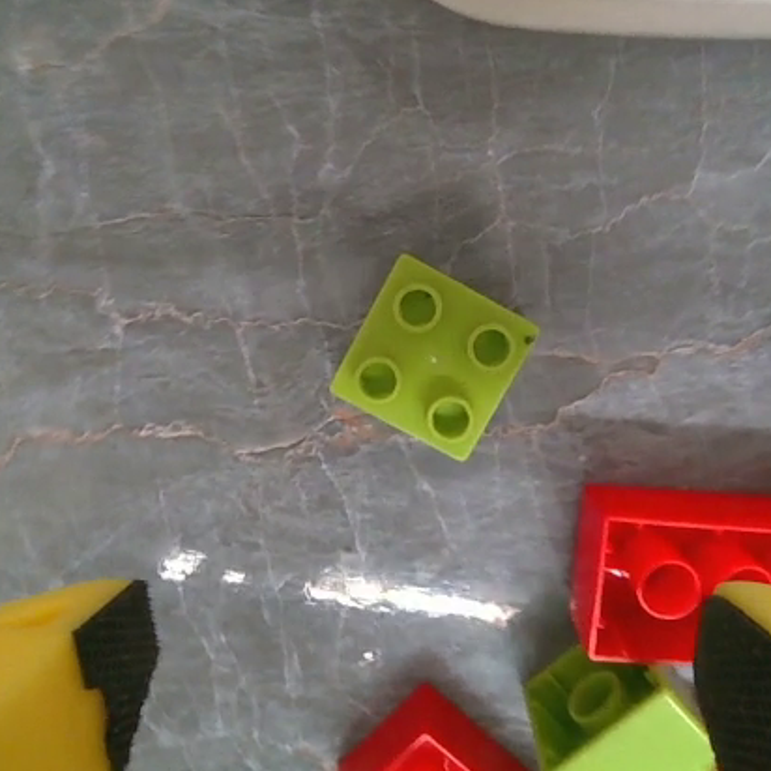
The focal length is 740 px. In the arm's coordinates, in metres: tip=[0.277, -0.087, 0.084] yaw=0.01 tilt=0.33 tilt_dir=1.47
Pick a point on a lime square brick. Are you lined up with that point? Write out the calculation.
Lime square brick: at (435, 354)
Going straight down, the gripper lands at: (415, 453)
Offset right in the image ~ 0.004 m
Offset up in the image ~ 0.025 m
Image right, in the arm's axes = (cos(yaw), sin(yaw)) = (cos(0.01), sin(0.01)) = (1.000, 0.010)
Image up, in the arm's axes = (-sin(yaw), cos(yaw)) = (-0.010, 1.000)
Move = offset right * image right + offset up * image up = 0.004 * (1.000, 0.010) + 0.025 * (-0.010, 1.000) = (0.004, 0.025) m
New position = tip + move = (0.277, -0.087) + (0.004, 0.025) = (0.281, -0.062) m
Distance to move = sqrt(0.004**2 + 0.025**2) = 0.025 m
Lined up (within 0.02 m)? 0.025 >= 0.02, so no
